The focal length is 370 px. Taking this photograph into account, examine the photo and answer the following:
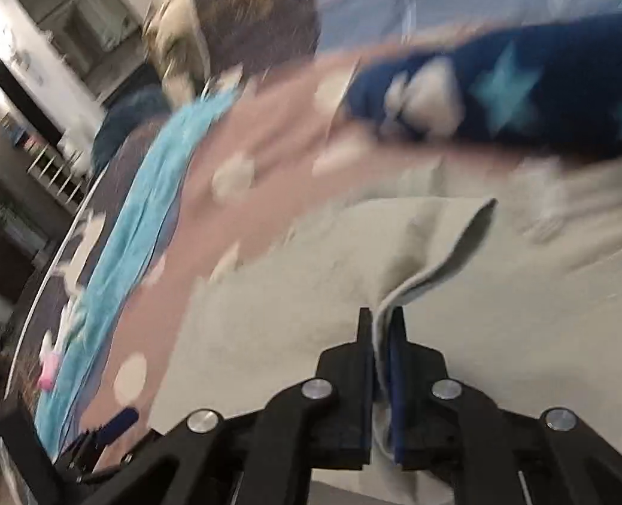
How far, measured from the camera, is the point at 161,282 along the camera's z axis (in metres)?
0.492

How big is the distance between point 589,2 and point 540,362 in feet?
2.164

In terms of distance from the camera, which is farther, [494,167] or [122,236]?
[122,236]

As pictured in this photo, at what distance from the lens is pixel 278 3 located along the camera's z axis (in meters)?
0.826

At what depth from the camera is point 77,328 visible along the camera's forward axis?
504mm

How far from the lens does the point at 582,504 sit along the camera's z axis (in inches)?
1.51

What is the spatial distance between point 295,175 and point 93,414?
0.417 metres

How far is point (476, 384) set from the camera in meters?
0.162

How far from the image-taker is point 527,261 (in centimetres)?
18.2

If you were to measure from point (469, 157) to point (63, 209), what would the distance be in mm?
4553

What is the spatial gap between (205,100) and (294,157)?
34.0 centimetres

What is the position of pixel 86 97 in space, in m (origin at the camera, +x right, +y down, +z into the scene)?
(-1.835, -1.138, 2.321)

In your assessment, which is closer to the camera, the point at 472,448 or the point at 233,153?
the point at 472,448

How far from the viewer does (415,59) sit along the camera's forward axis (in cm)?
30.2

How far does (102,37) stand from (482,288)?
163.64 inches

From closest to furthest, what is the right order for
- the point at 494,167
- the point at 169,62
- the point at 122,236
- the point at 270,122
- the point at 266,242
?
the point at 494,167
the point at 266,242
the point at 270,122
the point at 122,236
the point at 169,62

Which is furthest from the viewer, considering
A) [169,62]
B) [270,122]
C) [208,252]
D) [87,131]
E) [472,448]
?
[87,131]

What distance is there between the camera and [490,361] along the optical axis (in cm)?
16.5

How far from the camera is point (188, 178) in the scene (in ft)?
1.878

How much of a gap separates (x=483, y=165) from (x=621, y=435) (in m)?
0.207

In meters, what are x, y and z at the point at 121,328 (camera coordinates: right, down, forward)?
(-0.280, 0.112, 0.480)

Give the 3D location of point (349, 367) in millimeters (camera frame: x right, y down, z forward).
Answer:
(10, 32, 99)

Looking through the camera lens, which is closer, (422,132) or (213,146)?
(422,132)
